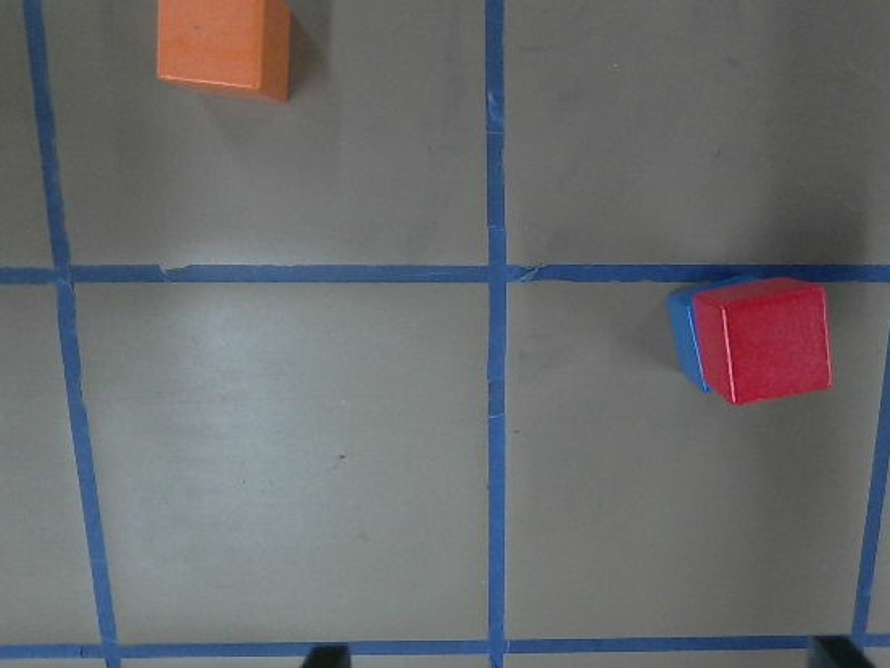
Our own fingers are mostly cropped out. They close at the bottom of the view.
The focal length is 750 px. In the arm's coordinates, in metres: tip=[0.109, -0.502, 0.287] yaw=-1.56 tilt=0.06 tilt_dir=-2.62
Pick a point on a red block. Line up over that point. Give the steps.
Red block: at (765, 347)
Going straight down, the gripper lands at: (525, 403)
Offset right in the picture ≈ 0.107 m
Offset up in the picture ≈ 0.043 m
Picture right, in the arm's axes = (cos(yaw), sin(yaw)) = (cos(-1.56), sin(-1.56)) = (0.011, -1.000)
Picture up, in the arm's axes = (-sin(yaw), cos(yaw)) = (1.000, 0.011)
Move = offset right · picture right + offset up · picture up = 0.107 · (0.011, -1.000) + 0.043 · (1.000, 0.011) = (0.044, -0.107) m
Goal = tip + move = (0.109, -0.502) + (0.044, -0.107) = (0.153, -0.609) m
Distance to move = √(0.044² + (-0.107)²) = 0.116 m
Lined up before the move (within 0.02 m)? 0.116 ≥ 0.02, so no
